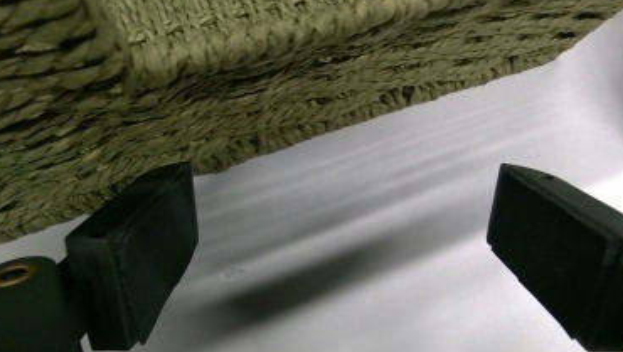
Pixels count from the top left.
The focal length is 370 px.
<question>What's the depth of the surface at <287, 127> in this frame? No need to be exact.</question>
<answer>~13 cm</answer>
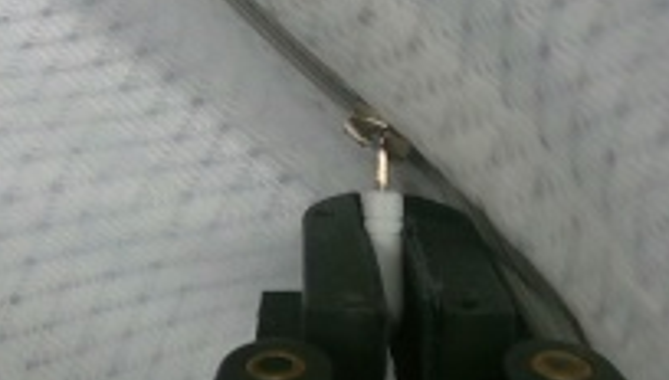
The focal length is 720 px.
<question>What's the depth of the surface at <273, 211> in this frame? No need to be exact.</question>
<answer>~11 cm</answer>
